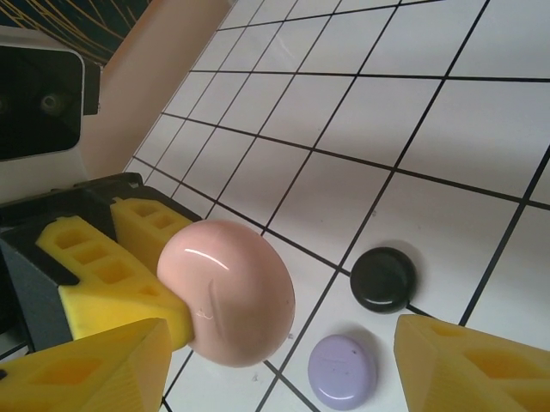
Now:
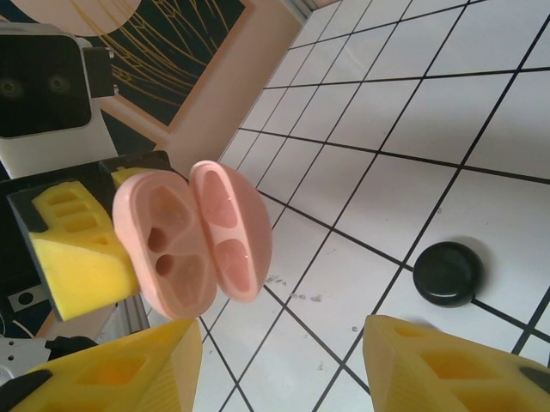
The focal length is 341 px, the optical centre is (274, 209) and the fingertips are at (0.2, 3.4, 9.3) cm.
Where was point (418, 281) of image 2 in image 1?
[355, 287]
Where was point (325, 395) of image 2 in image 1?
[261, 407]
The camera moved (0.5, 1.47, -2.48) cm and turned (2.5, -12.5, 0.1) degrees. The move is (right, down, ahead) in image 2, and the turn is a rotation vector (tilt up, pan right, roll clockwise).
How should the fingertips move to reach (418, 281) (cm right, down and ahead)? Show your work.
Match in image 1: (355, 287)
Lens distortion: small
Corrected for the turn = (355, 287) rotated by (-2.5, 12.5, -0.1) degrees = (441, 310)
Parallax in y = 310 - 281 = 29 px
Pixels from centre = 310 - 209 = 101 px
Depth = (focal length × move down - pixels from centre × move ahead) / parallax = (341 × 1.47 - 101 × (-2.48)) / 29 = (501.27 - (-250.48)) / 29 = 751.75 / 29 = 25.9 cm
Right of the camera = (x - centre x) × depth / focal length = (418 - 274) × 25.9 / 341 = 10.9 cm
Down from the camera = (y - centre y) × depth / focal length = (281 - 209) × 25.9 / 341 = 5.5 cm
From the fingertips = (right, down, depth) - fingertips = (10.9, 5.5, 25.9) - (0.2, 3.4, 9.3) = (10.7, 2.1, 16.6) cm
Between the fingers? no
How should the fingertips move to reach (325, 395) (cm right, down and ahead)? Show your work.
Match in image 1: (261, 407)
Lens distortion: small
Corrected for the turn = (261, 407) rotated by (-2.5, 12.5, -0.1) degrees = (337, 431)
Parallax in y = 431 - 395 = 36 px
Pixels from centre = 431 - 209 = 222 px
Depth = (focal length × move down - pixels from centre × move ahead) / parallax = (341 × 1.47 - 222 × (-2.48)) / 36 = (501.27 - (-550.56)) / 36 = 1051.83 / 36 = 29.2 cm
Right of the camera ≈ 4.4 cm
Down from the camera ≈ 16.1 cm
From the fingertips = (right, down, depth) - fingertips = (4.4, 16.1, 29.2) - (0.2, 3.4, 9.3) = (4.2, 12.7, 19.9) cm
Between the fingers? no
